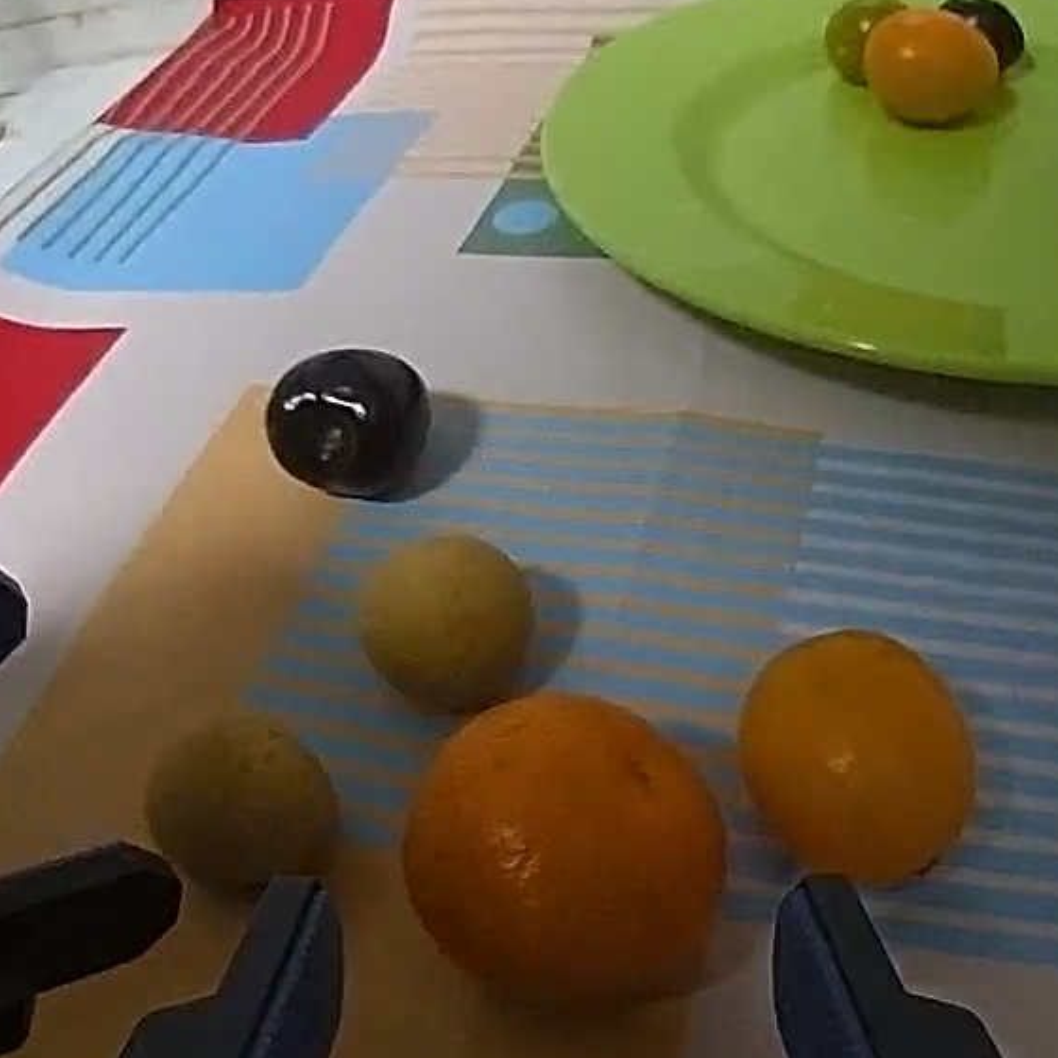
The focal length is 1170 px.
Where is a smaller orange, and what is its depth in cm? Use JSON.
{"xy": [856, 752], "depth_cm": 14.3}
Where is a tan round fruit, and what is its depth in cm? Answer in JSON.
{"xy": [444, 620], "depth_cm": 17.5}
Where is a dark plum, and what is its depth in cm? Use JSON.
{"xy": [346, 422], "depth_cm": 21.0}
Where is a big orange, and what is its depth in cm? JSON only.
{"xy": [563, 847], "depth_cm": 13.2}
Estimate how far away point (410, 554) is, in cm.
18.2
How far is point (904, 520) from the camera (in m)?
0.201
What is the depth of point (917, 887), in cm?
15.4
